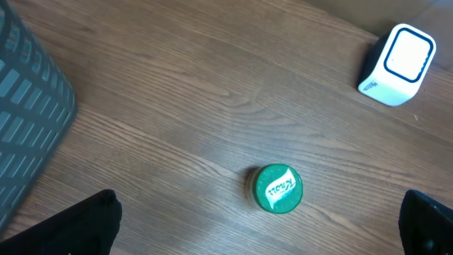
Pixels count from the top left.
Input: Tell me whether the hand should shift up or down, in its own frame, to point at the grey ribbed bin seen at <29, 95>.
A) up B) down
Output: B
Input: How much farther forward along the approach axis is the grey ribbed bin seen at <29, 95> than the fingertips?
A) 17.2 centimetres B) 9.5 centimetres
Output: A
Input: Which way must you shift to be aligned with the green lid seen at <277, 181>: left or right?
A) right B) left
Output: A
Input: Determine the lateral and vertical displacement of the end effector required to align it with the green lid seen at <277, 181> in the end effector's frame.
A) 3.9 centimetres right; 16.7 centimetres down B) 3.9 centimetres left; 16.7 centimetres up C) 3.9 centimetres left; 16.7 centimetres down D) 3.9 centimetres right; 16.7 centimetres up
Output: A
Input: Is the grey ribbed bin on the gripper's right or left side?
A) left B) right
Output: A
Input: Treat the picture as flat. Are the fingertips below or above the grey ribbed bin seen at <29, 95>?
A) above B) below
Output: B
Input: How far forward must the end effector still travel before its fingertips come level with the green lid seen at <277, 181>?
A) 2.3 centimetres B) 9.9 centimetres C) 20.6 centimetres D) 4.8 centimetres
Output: C
